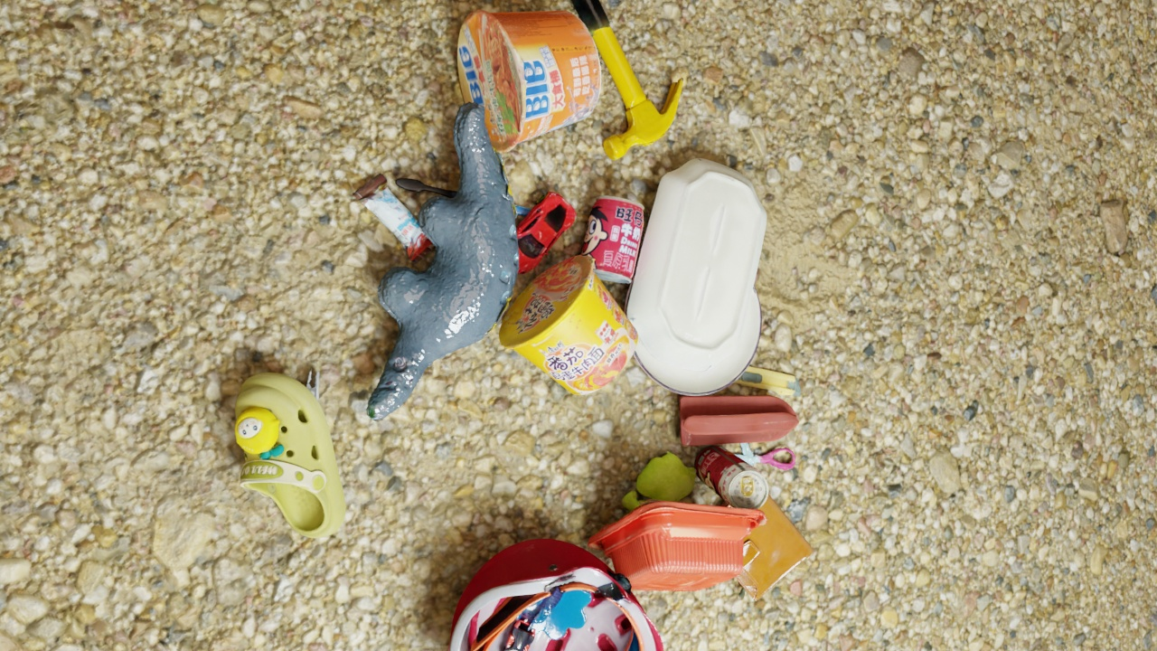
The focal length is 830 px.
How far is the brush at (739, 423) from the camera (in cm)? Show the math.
Edges: (680, 421), (797, 418)
True size across the view ≈ 14.7 cm
Size in the image = sqrt((797 - 680)^2 + (421 - 418)^2) = 117 px
Depth = focal length * true size / size in the image = 830 * 14.7 / 117 = 104.3 cm
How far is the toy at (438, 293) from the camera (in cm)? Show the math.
Edges: (496, 152), (374, 419)
True size across the view ≈ 32.4 cm
Size in the image = sqrt((496 - 374)^2 + (419 - 152)^2) = 294 px
Depth = focal length * true size / size in the image = 830 * 32.4 / 294 = 91.5 cm
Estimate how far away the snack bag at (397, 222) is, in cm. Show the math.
Edges: (365, 181), (426, 250)
True size across the view ≈ 10.3 cm
Size in the image = sqrt((426 - 365)^2 + (250 - 181)^2) = 92 px
Depth = focal length * true size / size in the image = 830 * 10.3 / 92 = 92.9 cm
